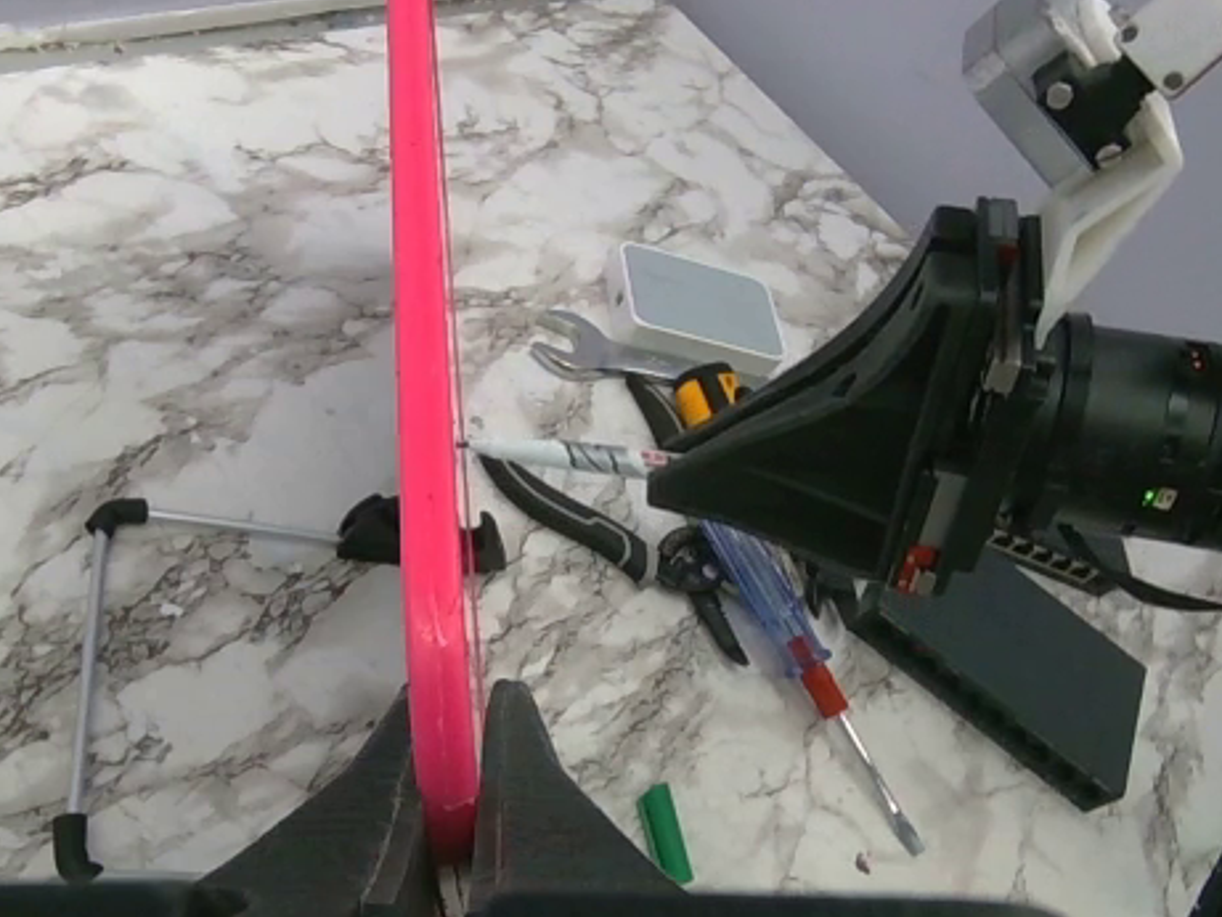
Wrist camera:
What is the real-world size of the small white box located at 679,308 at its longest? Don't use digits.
eleven centimetres
